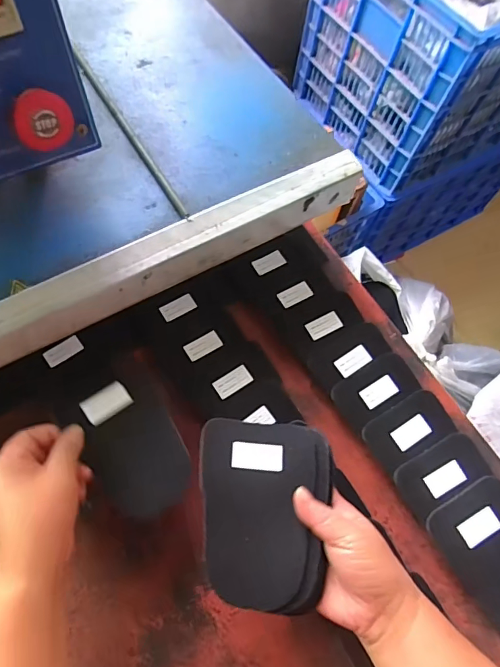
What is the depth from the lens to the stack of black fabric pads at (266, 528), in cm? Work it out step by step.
Opposite edges: (266, 424), (266, 613)
Real size parallel to the image plane ≈ 15.2 cm
Size in pixels = 613 − 424 = 189 px
Focal length ≈ 450 px
Distance = focal length × real size / size in pixels = 450 × 15.2 / 189 = 36.2 cm
